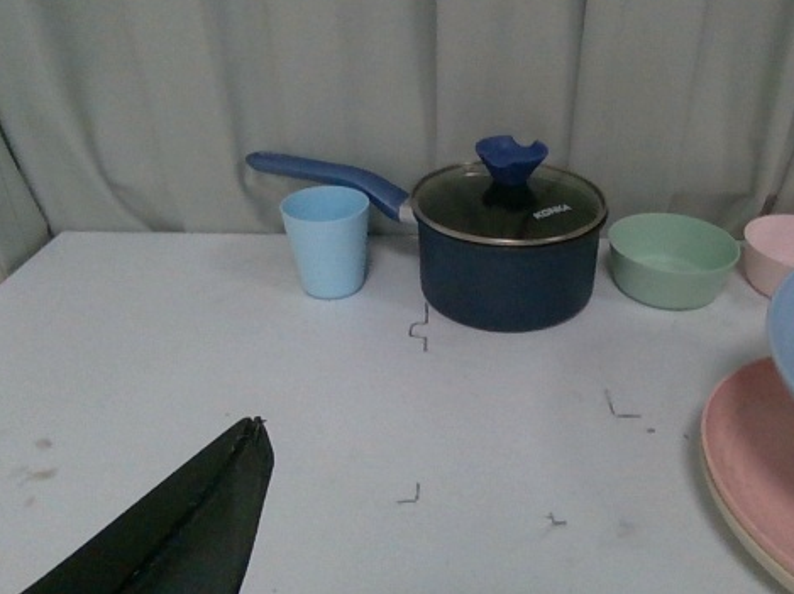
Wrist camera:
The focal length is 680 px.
How far to the left or right of where the gripper is pointing is the pink plate near <762, 445> (centimetres)? Tell me briefly. -> Around 18.4 centimeters right.
Where along the depth axis is the pink plate near <762, 445>, counting from the camera (centimetres)? Tell me briefly. -> I'd say 44.3 centimeters.
Along the gripper frame's vertical axis, how far is the pink plate near <762, 445> from where the gripper points (centimetres)? Tell me briefly. -> About 24.6 centimeters down.
